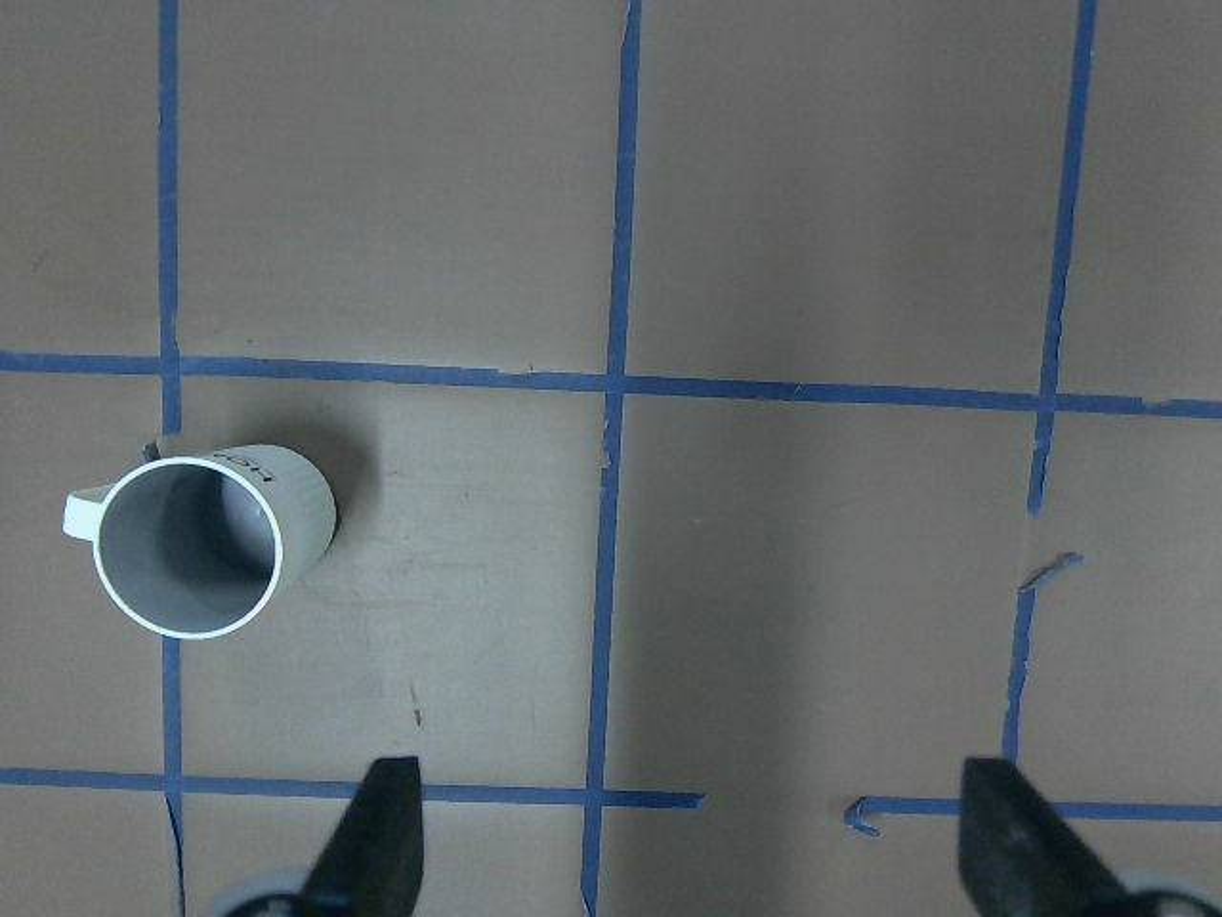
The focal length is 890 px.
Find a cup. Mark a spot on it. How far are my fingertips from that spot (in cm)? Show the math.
Where the fingertips would meet: at (684, 779), depth ≈ 16.0 cm
Cup: at (201, 535), depth ≈ 48.3 cm
Ahead = object depth − fingertip depth = 48.3 − 16.0 = 32.3 cm
Right of the fingertips ≈ -23.9 cm
Down from the fingertips ≈ -1.7 cm
Total distance = √(ahead² + right² + down²) = √(32.3² + (-23.9)² + (-1.7)²) = 40.2 cm
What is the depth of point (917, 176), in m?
0.475
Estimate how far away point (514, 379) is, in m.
0.484
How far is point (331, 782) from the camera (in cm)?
50.9
